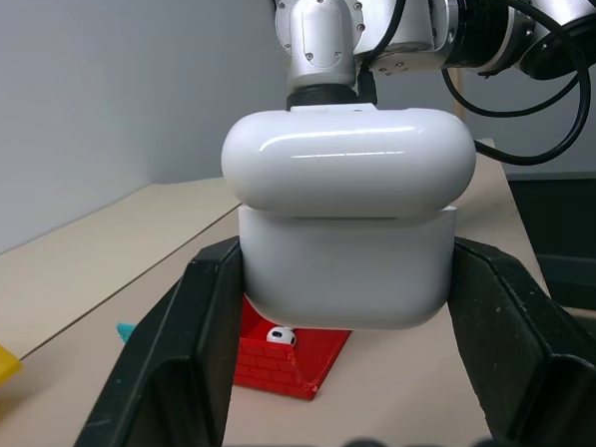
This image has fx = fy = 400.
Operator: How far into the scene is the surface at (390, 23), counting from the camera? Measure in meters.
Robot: Approximately 0.235 m
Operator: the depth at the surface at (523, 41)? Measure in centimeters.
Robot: Approximately 27.9 cm
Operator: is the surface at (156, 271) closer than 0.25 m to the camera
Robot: No
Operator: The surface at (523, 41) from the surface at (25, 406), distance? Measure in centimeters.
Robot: Approximately 41.4 cm
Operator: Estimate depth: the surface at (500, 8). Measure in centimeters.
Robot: Approximately 26.6 cm
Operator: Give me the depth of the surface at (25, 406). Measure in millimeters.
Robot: Approximately 243 mm
